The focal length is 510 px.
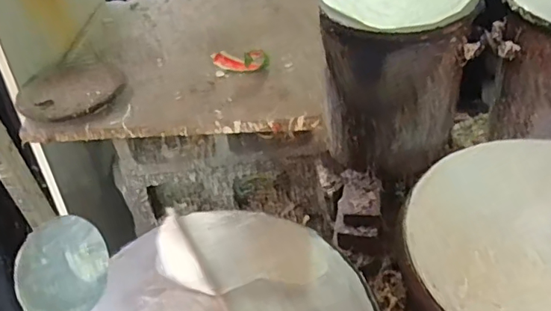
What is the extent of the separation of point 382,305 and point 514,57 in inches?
31.98

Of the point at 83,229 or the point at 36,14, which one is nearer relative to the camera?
the point at 83,229

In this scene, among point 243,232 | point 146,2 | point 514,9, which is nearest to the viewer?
point 243,232

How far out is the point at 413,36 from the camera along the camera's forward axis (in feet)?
3.762

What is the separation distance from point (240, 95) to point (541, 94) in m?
0.842

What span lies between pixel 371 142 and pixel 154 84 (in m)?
0.754

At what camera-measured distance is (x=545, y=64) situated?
3.877 ft

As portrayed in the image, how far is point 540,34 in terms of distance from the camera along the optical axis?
115.3 cm

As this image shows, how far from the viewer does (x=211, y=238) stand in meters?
0.671

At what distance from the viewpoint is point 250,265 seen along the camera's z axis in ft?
2.094

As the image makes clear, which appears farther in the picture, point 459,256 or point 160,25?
point 160,25

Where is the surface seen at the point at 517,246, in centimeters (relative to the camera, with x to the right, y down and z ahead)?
(29.9, 11.2, 63.0)

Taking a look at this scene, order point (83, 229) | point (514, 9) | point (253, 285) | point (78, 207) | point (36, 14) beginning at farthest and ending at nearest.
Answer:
point (514, 9) > point (78, 207) > point (36, 14) > point (253, 285) > point (83, 229)

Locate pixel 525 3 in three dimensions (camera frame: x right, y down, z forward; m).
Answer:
(0.564, -0.343, 1.154)

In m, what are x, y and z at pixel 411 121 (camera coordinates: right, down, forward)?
(0.349, -0.087, 1.310)

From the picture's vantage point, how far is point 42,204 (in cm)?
109.9

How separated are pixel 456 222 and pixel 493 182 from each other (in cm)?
8.8

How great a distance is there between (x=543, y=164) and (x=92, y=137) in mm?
627

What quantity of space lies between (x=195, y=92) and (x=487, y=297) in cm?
46.9

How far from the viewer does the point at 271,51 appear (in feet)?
2.659

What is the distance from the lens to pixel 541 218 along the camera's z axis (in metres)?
0.647

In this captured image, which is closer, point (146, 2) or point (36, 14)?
point (36, 14)

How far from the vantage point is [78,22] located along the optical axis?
2.999ft
